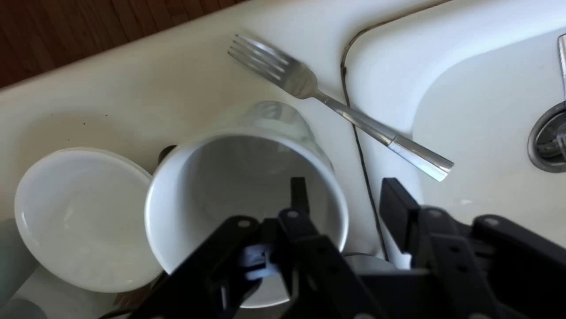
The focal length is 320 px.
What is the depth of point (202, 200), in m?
0.213
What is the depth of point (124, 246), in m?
0.301
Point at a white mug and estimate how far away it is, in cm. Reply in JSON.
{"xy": [223, 176], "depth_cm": 25.6}
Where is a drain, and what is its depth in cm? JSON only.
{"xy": [545, 154], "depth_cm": 49.8}
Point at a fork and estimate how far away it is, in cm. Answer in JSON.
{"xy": [270, 62], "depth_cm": 26.2}
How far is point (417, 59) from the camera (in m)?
0.250
